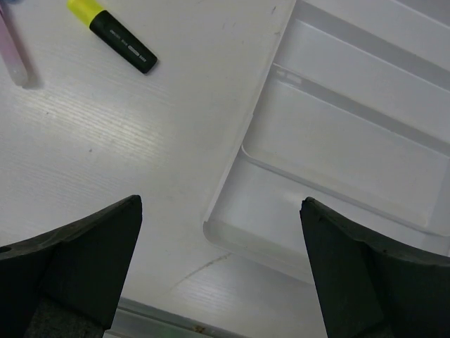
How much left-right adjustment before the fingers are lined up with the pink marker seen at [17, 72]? Left: 220 millimeters.
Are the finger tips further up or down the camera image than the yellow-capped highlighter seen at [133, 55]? Down.
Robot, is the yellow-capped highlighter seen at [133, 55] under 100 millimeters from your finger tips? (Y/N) N.
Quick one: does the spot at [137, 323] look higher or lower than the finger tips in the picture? Lower.
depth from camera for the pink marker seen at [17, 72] 287 millimeters.
